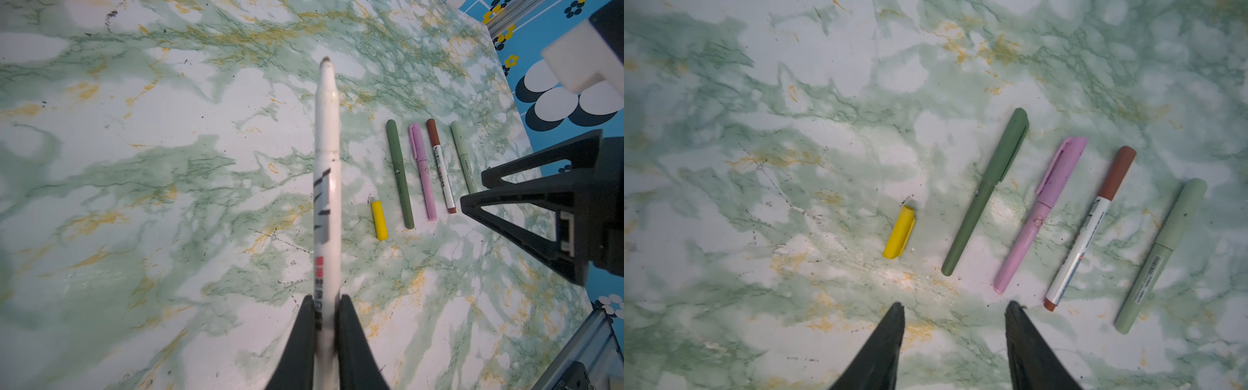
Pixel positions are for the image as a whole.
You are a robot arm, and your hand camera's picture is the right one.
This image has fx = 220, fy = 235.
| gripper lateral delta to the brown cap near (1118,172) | Right: 133 mm |
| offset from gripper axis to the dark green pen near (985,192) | Right: 27 mm, then up: 8 mm |
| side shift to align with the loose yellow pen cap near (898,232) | Left: 41 mm |
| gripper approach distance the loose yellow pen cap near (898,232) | 78 mm |
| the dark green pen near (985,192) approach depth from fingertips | 90 mm |
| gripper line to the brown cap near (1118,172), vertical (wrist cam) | Up: 21 mm |
